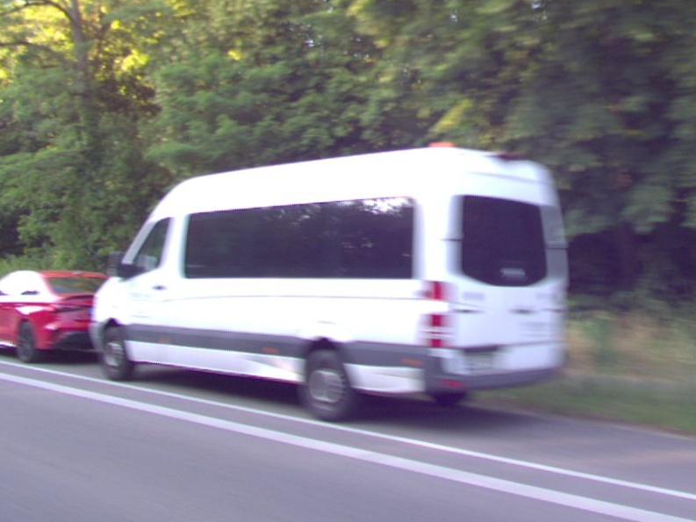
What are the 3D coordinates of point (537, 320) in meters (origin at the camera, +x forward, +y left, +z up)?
(8.36, -1.85, -0.56)

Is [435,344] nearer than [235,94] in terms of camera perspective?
Yes

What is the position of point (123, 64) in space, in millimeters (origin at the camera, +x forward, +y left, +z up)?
(36088, 8749, 7590)

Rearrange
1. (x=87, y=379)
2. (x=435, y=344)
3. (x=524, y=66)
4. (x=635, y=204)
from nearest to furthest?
(x=435, y=344)
(x=87, y=379)
(x=635, y=204)
(x=524, y=66)

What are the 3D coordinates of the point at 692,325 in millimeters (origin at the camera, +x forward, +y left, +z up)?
(13253, -5434, -1010)

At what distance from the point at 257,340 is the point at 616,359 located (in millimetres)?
3982

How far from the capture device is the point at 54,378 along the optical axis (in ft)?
40.8

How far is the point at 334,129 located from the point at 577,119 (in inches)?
487

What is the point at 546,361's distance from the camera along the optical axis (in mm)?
8484

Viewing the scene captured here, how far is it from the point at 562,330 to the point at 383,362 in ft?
6.44

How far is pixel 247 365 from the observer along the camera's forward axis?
31.7 ft

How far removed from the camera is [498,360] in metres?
7.94

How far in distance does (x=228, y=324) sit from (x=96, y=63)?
1014 inches

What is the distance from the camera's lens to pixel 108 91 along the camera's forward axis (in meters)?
39.1

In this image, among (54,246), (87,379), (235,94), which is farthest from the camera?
(54,246)

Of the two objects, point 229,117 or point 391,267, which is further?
point 229,117

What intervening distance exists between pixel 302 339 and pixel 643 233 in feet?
21.4

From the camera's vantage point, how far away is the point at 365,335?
824cm

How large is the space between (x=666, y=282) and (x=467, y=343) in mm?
7178

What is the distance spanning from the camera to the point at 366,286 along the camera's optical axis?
8.29 meters

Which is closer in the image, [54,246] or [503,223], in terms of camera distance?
[503,223]

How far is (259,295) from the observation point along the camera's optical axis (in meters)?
9.52

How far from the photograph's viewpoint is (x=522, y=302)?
819cm
